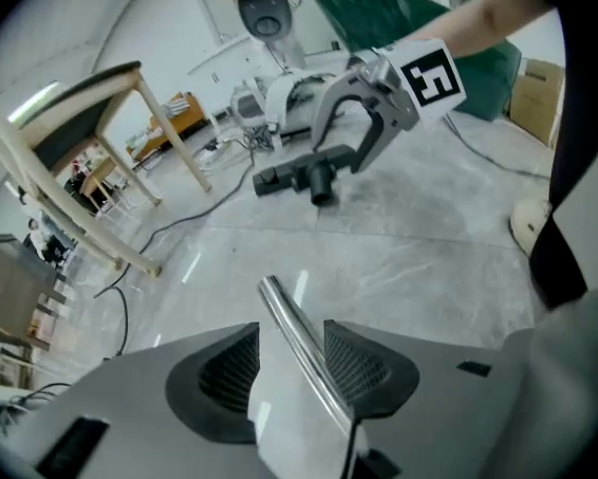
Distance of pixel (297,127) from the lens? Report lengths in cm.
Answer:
~48.9 cm
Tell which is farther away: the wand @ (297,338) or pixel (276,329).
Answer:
pixel (276,329)
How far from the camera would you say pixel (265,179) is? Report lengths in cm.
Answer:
~33.5 cm
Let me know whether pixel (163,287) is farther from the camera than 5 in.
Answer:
yes
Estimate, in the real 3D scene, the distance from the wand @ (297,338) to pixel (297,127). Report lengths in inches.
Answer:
~23.5 in
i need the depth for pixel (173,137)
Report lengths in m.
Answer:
~0.317 m
